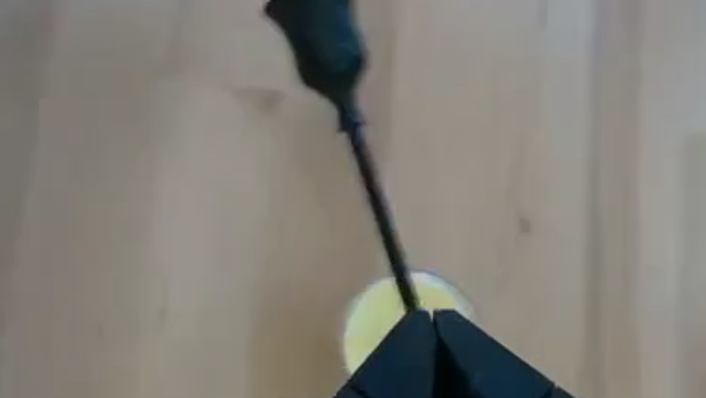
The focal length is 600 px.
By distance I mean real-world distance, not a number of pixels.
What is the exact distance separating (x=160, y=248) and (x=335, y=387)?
0.294ft

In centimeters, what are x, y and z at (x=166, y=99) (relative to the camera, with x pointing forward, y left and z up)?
(25.2, 7.7, 4.1)

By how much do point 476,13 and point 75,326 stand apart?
215 mm

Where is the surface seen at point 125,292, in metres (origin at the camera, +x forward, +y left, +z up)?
(0.237, 0.089, -0.037)

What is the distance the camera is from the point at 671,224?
0.271m

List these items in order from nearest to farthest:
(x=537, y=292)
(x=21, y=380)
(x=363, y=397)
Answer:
(x=363, y=397) → (x=21, y=380) → (x=537, y=292)

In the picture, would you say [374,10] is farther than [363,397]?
Yes

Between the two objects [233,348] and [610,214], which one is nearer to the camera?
[233,348]

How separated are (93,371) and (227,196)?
0.278 feet

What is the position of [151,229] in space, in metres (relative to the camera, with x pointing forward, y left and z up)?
(0.242, 0.080, -0.013)

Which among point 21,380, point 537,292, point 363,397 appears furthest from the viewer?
point 537,292

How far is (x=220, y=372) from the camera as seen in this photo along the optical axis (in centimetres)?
23.6

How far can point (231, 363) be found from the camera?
9.33 inches

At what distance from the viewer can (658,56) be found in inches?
11.22

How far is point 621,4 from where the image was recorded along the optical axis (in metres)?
0.287

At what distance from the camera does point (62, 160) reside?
0.243 m

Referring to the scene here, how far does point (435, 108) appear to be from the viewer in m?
0.266

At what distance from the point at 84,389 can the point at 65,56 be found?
133 millimetres

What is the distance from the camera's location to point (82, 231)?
0.784 feet

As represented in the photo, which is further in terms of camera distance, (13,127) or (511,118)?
(511,118)

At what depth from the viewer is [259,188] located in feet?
0.821

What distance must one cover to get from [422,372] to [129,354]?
18.7 centimetres

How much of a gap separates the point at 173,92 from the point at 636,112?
0.208 m
